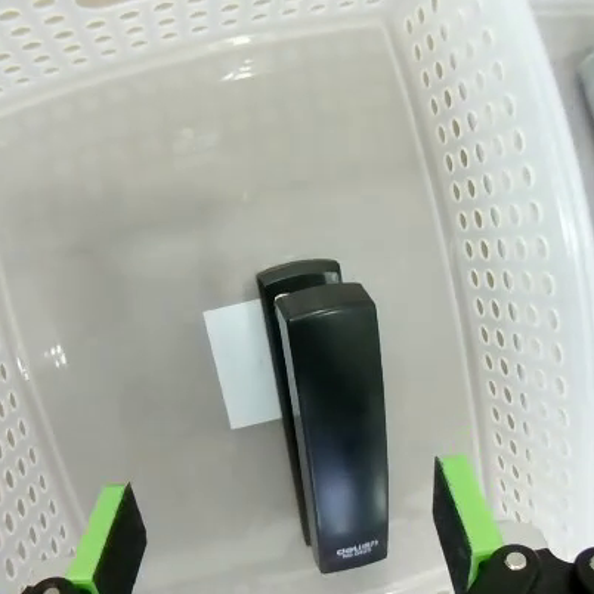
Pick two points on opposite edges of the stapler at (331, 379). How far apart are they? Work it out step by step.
Actual size ≈ 12.1 cm
Endpoints: (310, 260), (365, 564)
Apparent size = √((365 - 310)² + (564 - 260)²) = 309 px
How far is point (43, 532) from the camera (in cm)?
18.8
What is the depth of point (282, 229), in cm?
20.9
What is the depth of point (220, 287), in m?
0.21
